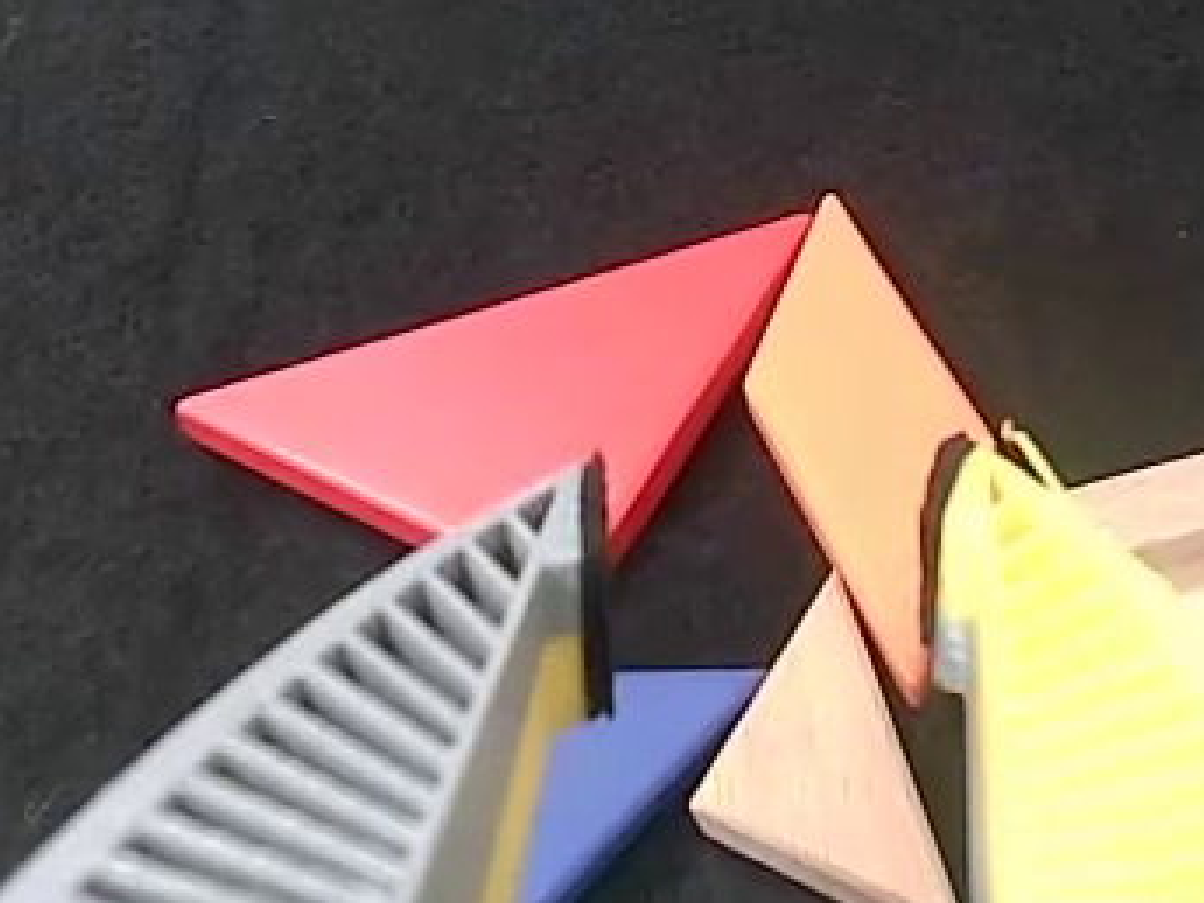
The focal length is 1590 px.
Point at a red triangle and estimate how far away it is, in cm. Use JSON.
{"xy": [533, 404], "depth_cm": 20.9}
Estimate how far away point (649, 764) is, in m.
0.181
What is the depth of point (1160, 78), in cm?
24.2
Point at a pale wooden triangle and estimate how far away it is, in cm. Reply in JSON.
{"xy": [831, 789], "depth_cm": 17.8}
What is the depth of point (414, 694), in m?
0.100
